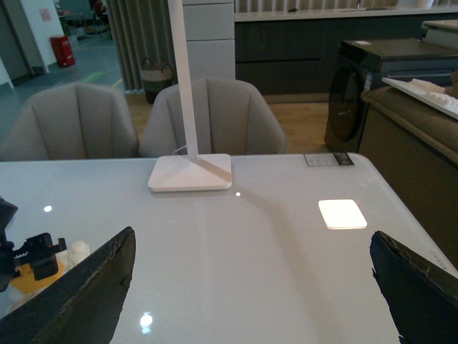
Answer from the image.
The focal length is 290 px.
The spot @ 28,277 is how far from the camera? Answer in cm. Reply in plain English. The estimated depth of the spot @ 28,277 from the camera is 37.9 cm.
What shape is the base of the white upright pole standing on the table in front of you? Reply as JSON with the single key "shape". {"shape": "rectangular"}
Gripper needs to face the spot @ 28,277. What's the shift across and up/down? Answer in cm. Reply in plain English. Depth aside, aligning with the spot @ 28,277 needs a move of 27.7 cm to the left and 23.9 cm down.
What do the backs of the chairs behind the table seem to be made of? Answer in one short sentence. They seem to be covered in grey fabric or a similar upholstery.
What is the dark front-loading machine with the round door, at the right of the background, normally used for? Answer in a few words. Washing or drying clothes.
